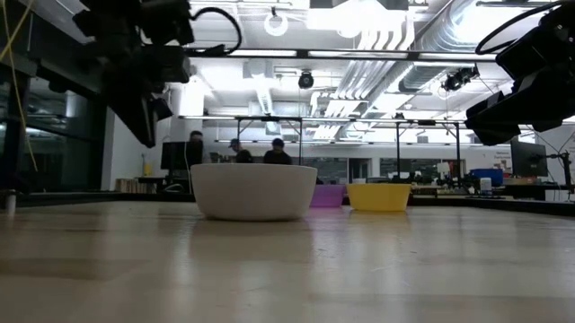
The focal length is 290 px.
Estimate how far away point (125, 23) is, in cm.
40.9
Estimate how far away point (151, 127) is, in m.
0.401
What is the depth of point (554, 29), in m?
0.318
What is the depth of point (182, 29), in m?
0.435
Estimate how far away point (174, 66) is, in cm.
40.3
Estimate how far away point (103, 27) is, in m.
0.396
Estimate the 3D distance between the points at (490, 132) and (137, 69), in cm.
44.1
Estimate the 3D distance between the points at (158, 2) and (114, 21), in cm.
6.6
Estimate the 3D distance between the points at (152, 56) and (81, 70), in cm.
9.2
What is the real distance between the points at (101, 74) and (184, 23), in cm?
13.7
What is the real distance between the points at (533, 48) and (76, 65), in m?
0.510
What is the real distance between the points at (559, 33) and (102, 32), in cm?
55.0
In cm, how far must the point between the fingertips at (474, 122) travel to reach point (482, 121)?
1.3
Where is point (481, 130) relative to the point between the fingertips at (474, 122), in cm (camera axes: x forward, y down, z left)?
1.3, 0.8, -1.6
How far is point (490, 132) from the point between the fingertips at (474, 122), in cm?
3.4
